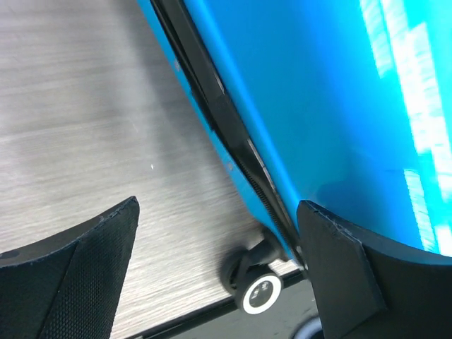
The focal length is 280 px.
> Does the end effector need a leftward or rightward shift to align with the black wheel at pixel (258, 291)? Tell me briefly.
I'd say right.
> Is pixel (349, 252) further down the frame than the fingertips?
Yes.
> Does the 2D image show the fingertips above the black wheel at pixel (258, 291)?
Yes.
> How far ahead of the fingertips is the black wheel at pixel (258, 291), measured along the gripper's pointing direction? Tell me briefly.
About 0.5 cm.
